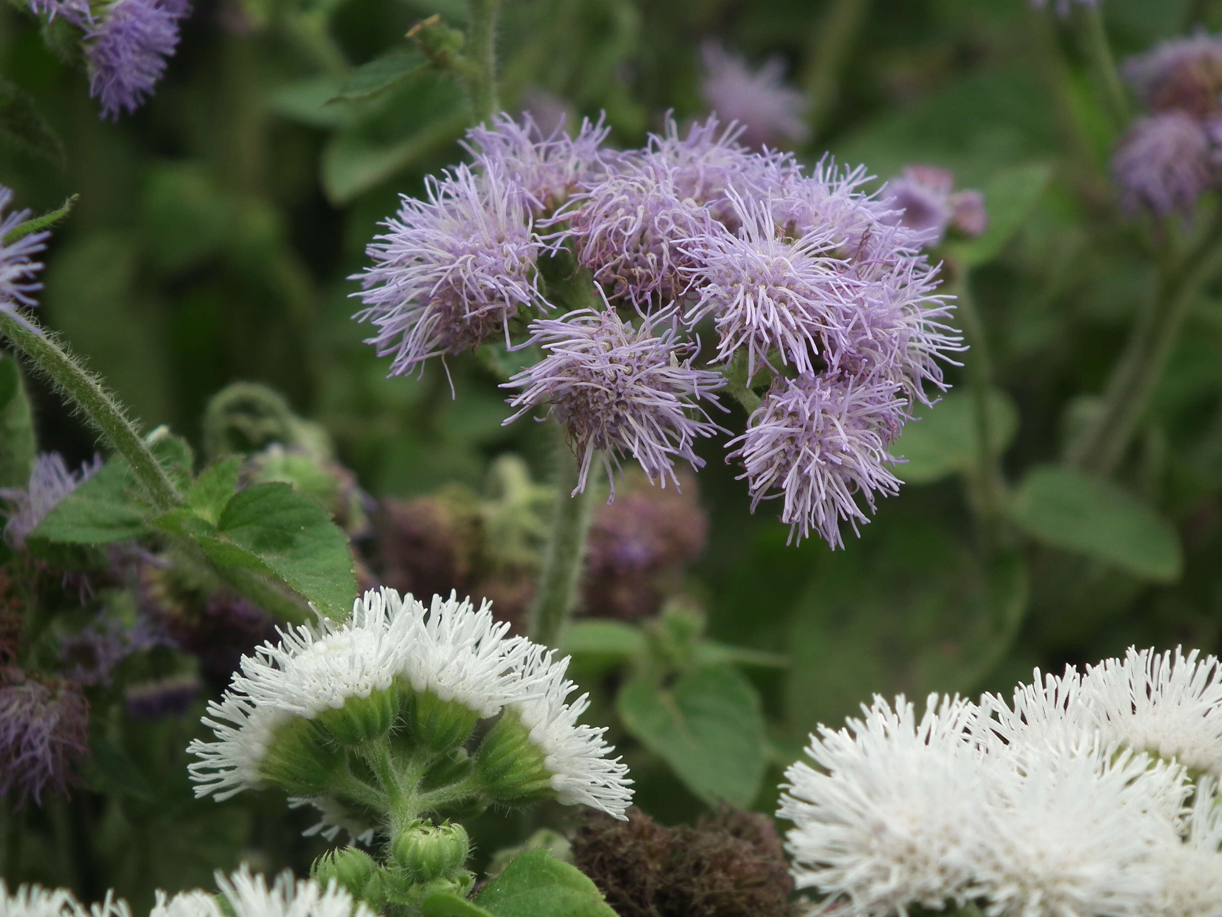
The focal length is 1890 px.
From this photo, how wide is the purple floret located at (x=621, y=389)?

~1.2 cm

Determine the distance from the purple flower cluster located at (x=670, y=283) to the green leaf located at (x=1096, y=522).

~6.8 cm

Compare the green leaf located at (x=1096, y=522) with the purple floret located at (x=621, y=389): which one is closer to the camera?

The purple floret

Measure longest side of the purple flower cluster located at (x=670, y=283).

~3.5 cm

